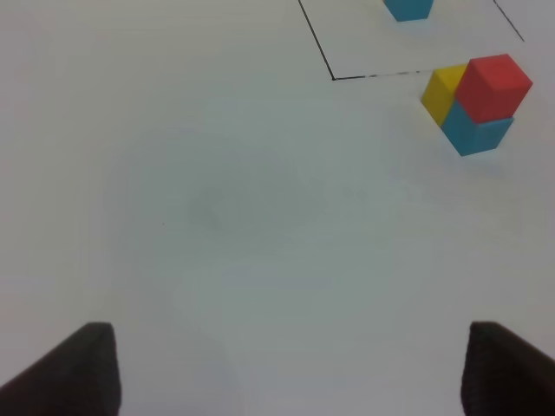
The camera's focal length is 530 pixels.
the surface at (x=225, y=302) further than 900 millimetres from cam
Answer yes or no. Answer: no
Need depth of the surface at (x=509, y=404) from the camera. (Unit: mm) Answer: about 104 millimetres
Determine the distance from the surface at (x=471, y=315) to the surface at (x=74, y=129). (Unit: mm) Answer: about 364 millimetres
